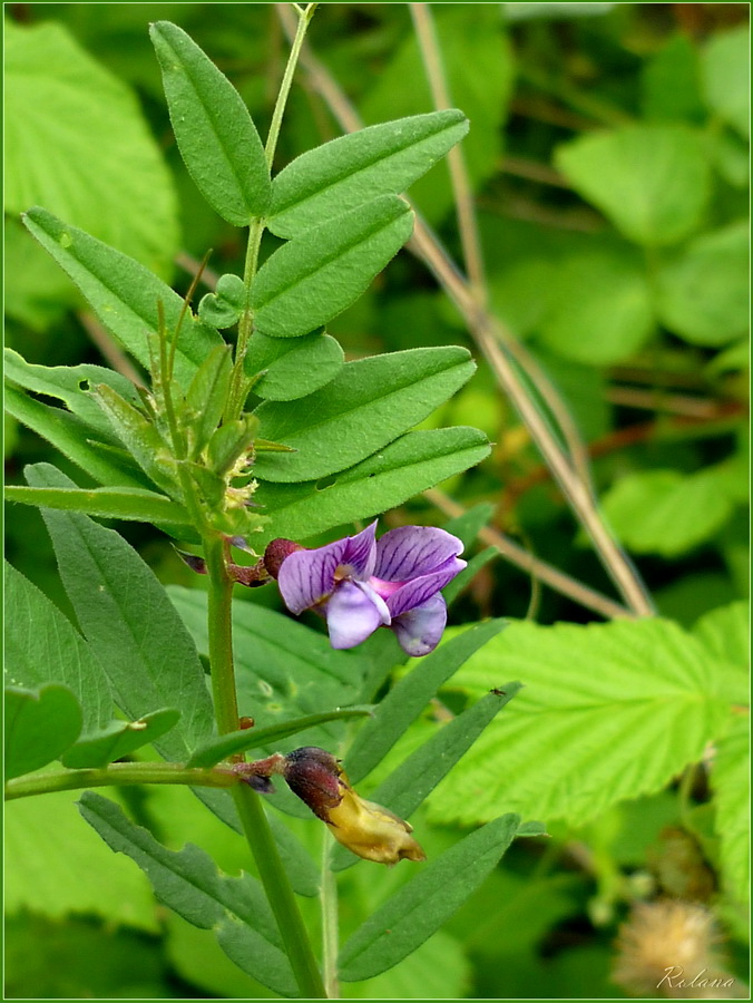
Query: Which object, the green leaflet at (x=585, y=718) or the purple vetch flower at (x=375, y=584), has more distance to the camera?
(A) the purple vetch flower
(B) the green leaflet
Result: B
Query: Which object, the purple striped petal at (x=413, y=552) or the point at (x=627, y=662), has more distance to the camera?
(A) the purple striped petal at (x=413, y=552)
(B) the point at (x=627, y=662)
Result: B
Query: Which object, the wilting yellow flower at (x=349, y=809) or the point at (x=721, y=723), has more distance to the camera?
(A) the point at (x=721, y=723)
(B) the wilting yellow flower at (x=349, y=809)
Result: A
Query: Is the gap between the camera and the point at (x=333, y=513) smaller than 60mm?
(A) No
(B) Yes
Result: A
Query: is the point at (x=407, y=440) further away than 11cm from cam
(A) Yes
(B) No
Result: A
